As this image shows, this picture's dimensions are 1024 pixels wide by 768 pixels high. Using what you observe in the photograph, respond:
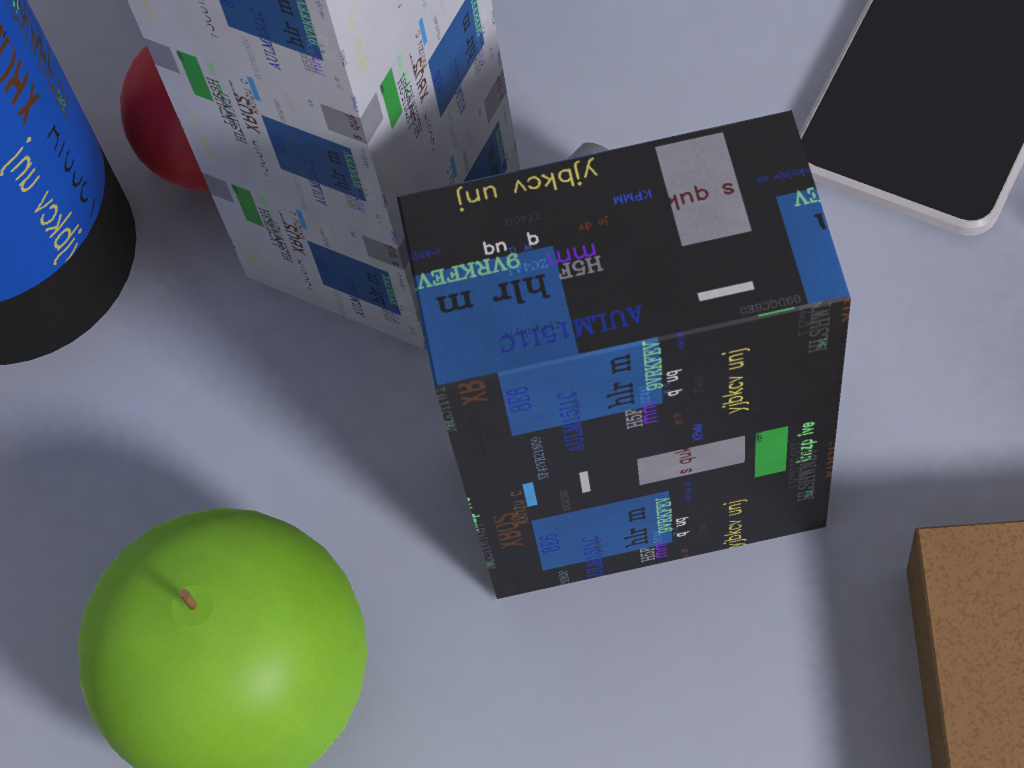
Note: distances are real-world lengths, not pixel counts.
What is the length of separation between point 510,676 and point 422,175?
15.6 centimetres

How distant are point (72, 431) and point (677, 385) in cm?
24.2

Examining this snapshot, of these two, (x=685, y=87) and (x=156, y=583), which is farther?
(x=685, y=87)

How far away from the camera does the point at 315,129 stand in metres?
0.573

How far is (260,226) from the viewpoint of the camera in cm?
65.2

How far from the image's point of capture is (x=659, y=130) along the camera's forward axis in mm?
708

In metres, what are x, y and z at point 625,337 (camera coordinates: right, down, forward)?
(0.028, -0.012, 0.504)

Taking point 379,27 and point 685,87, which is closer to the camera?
point 379,27

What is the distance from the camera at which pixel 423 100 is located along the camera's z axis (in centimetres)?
59.2

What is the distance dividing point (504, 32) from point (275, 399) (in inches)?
6.40

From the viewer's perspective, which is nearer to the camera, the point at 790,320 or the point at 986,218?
the point at 790,320

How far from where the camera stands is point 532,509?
0.580m

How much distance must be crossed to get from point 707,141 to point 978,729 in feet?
0.599

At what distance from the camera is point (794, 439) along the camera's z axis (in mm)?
572

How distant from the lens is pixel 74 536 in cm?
66.0

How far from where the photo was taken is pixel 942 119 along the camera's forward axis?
68.9 cm

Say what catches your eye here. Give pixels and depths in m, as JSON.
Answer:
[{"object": "box", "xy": [635, 350], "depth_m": 0.505}]

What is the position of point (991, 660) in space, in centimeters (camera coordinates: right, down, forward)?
(13.6, 7.8, 57.6)
